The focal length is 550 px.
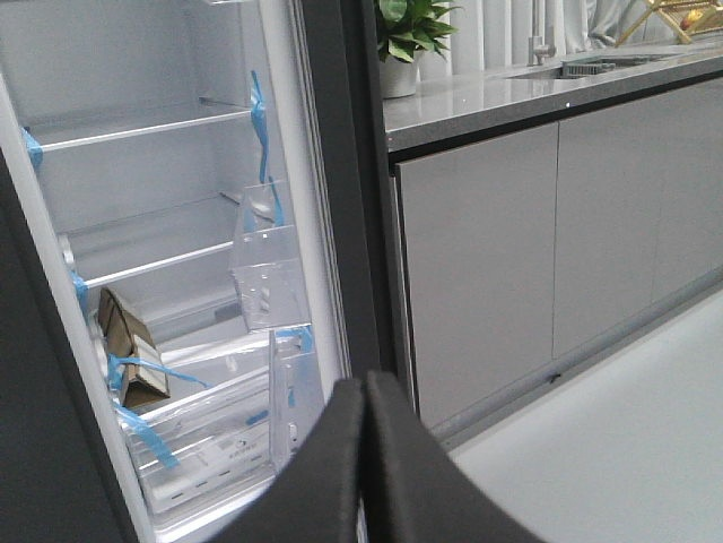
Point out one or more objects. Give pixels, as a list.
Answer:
- door (339, 170)
- potted plant (407, 34)

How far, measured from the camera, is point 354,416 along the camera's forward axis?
0.09m

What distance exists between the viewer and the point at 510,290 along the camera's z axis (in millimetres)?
1368

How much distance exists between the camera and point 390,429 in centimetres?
8.9

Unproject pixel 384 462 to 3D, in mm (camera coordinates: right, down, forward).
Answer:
(3, 29, 81)

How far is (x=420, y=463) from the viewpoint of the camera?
0.08 metres

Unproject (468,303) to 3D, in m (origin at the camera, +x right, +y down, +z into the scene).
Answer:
(0.240, 0.103, 1.299)

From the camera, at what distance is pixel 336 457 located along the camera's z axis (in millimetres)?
81

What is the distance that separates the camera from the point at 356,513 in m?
0.07

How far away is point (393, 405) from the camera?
9.8 centimetres

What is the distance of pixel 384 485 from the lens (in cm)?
7.6
